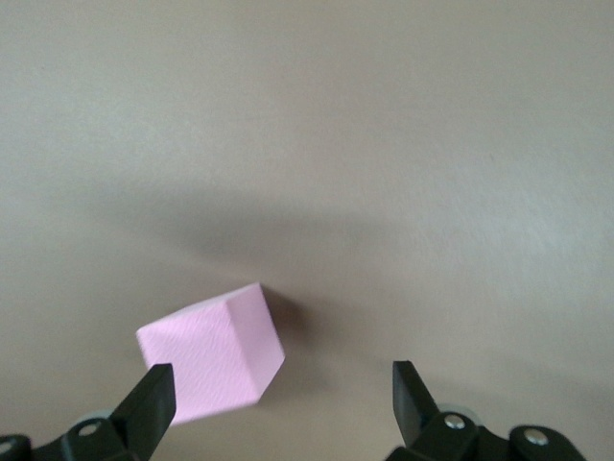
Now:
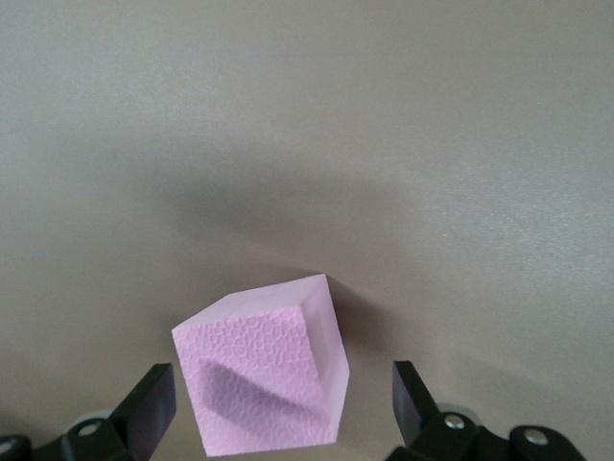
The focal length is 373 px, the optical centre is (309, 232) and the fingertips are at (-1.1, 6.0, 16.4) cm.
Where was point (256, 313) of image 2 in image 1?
[198, 312]
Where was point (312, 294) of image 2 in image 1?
[247, 299]
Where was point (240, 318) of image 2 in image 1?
[187, 317]
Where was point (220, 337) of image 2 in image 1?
[173, 332]
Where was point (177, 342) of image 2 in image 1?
[142, 340]
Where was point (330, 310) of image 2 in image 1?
[263, 309]
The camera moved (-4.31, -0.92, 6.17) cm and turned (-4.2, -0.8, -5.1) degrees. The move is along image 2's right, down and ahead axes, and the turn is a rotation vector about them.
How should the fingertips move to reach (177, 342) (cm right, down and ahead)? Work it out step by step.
In image 1: (142, 340)
Lens distortion: small
With the camera's turn undone = (142, 340) rotated by (4.2, 0.8, 5.1) degrees = (143, 296)
Shift in y = 296 - 342 = -46 px
Pixels from centre = 296 - 232 = 64 px
Depth = (focal length * move down - pixels from centre * move ahead) / shift = (373 * (-0.92) - 64 * 6.17) / (-46) = (-343.16 - 394.88) / (-46) = -738.04 / (-46) = 16.0 cm
Right of the camera = (x - centre x) * depth / focal length = (177 - 309) * 16.0 / 373 = -5.7 cm
Down from the camera = (y - centre y) * depth / focal length = (342 - 232) * 16.0 / 373 = 4.7 cm
From the fingertips = (right, down, depth) - fingertips = (-5.7, 4.7, 16.0) - (-1.1, 6.0, 16.4) = (-4.6, -1.3, -0.4) cm
If I closed now, would that point be between the fingertips? maybe
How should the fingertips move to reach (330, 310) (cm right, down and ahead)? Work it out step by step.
In image 1: (263, 309)
Lens distortion: small
With the camera's turn undone = (263, 309) rotated by (4.2, 0.8, 5.1) degrees = (263, 277)
Shift in x = 263 - 330 = -67 px
Pixels from centre = 263 - 309 = -46 px
Depth = (focal length * move right - pixels from centre * move ahead) / shift = (373 * (-4.31) - (-46) * 6.17) / (-67) = (-1607.63 - (-283.82)) / (-67) = -1323.81 / (-67) = 19.8 cm
Right of the camera = (x - centre x) * depth / focal length = (330 - 309) * 19.8 / 373 = 1.1 cm
Down from the camera = (y - centre y) * depth / focal length = (310 - 232) * 19.8 / 373 = 4.1 cm
From the fingertips = (right, down, depth) - fingertips = (1.1, 4.1, 19.8) - (-1.1, 6.0, 16.4) = (2.2, -1.9, 3.4) cm
If I closed now, would that point be between the fingertips? no
